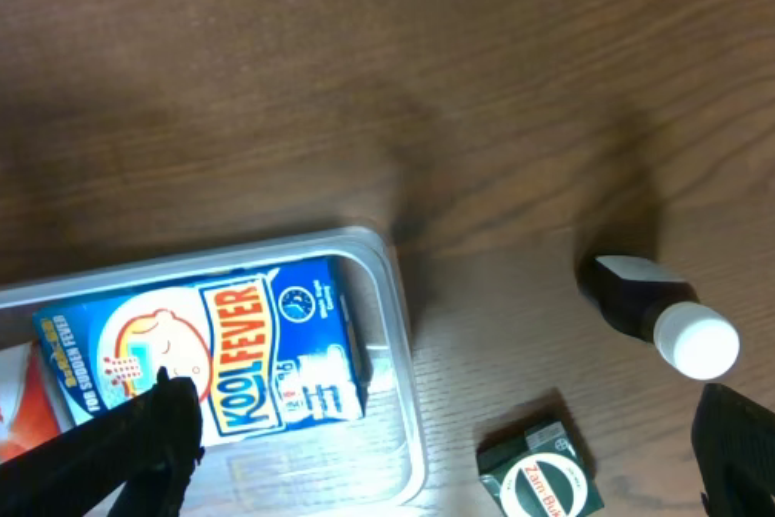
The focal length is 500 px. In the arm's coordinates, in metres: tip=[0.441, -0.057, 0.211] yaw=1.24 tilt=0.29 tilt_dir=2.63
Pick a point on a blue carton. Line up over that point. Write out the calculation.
Blue carton: pixel (243, 330)
Going straight down, the gripper lands at: (429, 243)
Error right in the image ≈ -0.110 m
Error up in the image ≈ -0.046 m
Image right, in the arm's axes = (cos(yaw), sin(yaw)) = (cos(1.24), sin(1.24)) = (0.325, 0.946)
Image up, in the arm's axes = (-sin(yaw), cos(yaw)) = (-0.946, 0.325)
Move = error right × image right + error up × image up = -0.110 × (0.325, 0.946) + (-0.046) × (-0.946, 0.325) = (0.008, -0.119) m
Goal = tip + move = (0.441, -0.057) + (0.008, -0.119) = (0.449, -0.176) m
Length of the move = √(0.008² + (-0.119)²) = 0.119 m
Lined up before the move (within 0.02 m)? 0.119 ≥ 0.02, so no
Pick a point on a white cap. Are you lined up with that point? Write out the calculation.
White cap: pixel (694, 337)
Going straight down, the gripper lands at: (429, 243)
Error right in the image ≈ 0.111 m
Error up in the image ≈ -0.024 m
Image right, in the arm's axes = (cos(yaw), sin(yaw)) = (cos(1.24), sin(1.24)) = (0.325, 0.946)
Image up, in the arm's axes = (-sin(yaw), cos(yaw)) = (-0.946, 0.325)
Move = error right × image right + error up × image up = 0.111 × (0.325, 0.946) + (-0.024) × (-0.946, 0.325) = (0.059, 0.097) m
Goal = tip + move = (0.441, -0.057) + (0.059, 0.097) = (0.500, 0.040) m
Length of the move = √(0.059² + 0.097²) = 0.114 m
Lined up (within 0.02 m)? 0.114 ≥ 0.02, so no
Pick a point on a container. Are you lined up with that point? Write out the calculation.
Container: pixel (339, 468)
Going straight down, the gripper lands at: (429, 243)
Error right in the image ≈ -0.064 m
Error up in the image ≈ -0.158 m
Image right, in the arm's axes = (cos(yaw), sin(yaw)) = (cos(1.24), sin(1.24)) = (0.325, 0.946)
Image up, in the arm's axes = (-sin(yaw), cos(yaw)) = (-0.946, 0.325)
Move = error right × image right + error up × image up = -0.064 × (0.325, 0.946) + (-0.158) × (-0.946, 0.325) = (0.129, -0.112) m
Goal = tip + move = (0.441, -0.057) + (0.129, -0.112) = (0.570, -0.169) m
Length of the move = √(0.129² + (-0.112)²) = 0.171 m
Lined up (within 0.02 m)? 0.171 ≥ 0.02, so no
